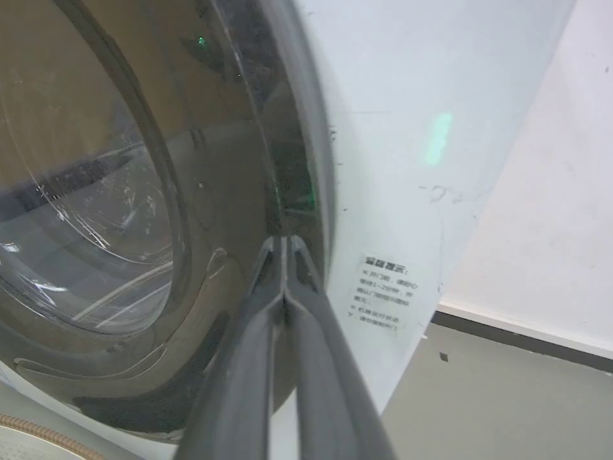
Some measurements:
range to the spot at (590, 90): 526 mm.
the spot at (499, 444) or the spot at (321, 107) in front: The spot at (321, 107).
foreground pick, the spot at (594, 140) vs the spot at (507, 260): The spot at (594, 140).
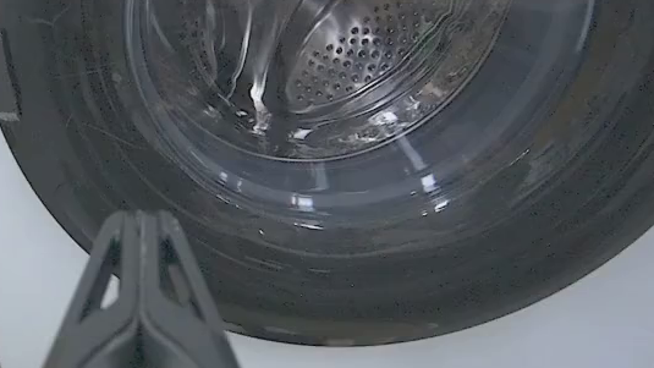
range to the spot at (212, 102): 472 mm.
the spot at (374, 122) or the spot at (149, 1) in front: The spot at (149, 1).
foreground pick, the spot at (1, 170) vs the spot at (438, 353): The spot at (1, 170).
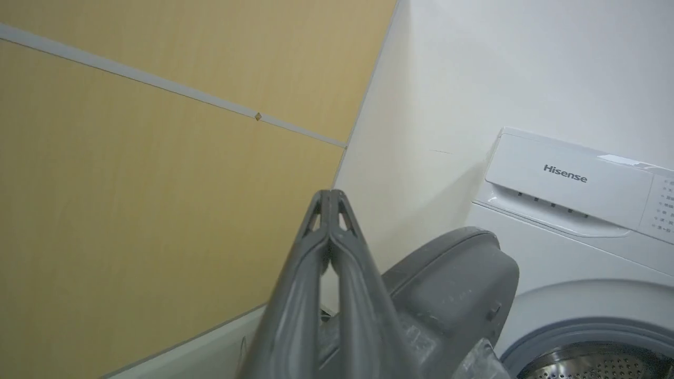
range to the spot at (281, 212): 927 mm.
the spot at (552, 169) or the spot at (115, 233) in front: The spot at (552, 169).
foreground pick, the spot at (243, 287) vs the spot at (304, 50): The spot at (304, 50).
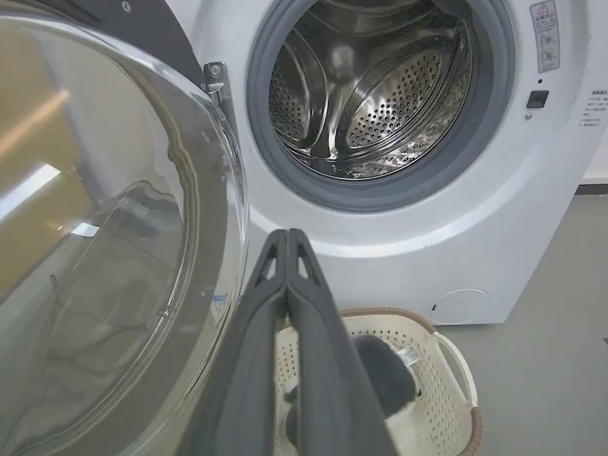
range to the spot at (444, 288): 585 mm.
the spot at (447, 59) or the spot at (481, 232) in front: The spot at (481, 232).
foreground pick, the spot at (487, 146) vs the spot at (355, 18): The spot at (487, 146).
